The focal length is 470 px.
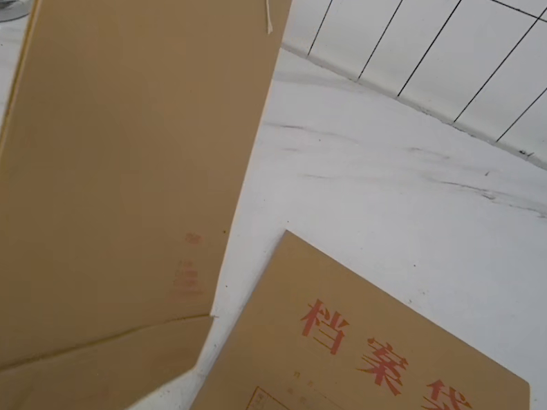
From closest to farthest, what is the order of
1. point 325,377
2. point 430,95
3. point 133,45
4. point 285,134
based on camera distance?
point 133,45 → point 325,377 → point 285,134 → point 430,95

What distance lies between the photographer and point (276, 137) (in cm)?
57.0

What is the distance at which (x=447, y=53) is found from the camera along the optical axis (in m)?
0.632

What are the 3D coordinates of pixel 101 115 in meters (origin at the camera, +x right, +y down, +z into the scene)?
(-0.053, -0.026, 0.133)

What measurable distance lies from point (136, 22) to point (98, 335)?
0.334ft

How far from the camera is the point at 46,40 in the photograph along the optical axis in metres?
0.107

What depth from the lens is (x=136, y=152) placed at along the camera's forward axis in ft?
0.511

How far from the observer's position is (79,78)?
120mm

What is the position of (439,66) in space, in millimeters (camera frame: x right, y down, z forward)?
(199, -165, 645)

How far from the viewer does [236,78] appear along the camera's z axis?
22.6cm

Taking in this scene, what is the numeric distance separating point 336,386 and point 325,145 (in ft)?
0.890

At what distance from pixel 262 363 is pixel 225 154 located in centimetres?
22.1

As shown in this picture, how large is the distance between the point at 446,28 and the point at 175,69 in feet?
1.724

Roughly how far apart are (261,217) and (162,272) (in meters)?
0.295

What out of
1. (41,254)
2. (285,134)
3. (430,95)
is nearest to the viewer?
(41,254)

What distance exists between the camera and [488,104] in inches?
25.84

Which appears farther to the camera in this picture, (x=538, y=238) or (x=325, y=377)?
(x=538, y=238)

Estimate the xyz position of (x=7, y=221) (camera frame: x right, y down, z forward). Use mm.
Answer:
(-67, 4, 106)

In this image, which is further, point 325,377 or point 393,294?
point 393,294

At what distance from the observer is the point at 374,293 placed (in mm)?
478

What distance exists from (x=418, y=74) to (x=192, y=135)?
1.731 ft

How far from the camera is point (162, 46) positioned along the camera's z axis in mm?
157

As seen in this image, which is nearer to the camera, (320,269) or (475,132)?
(320,269)
